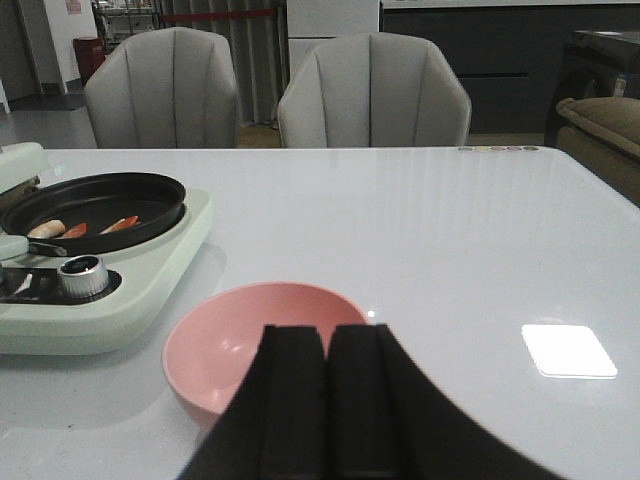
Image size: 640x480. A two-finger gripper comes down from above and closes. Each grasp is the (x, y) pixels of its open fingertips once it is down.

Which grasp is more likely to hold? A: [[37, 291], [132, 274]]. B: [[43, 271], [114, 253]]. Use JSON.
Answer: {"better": "A", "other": "misses"}

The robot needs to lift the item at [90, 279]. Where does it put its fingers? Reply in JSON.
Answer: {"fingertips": [[45, 292], [122, 273]]}

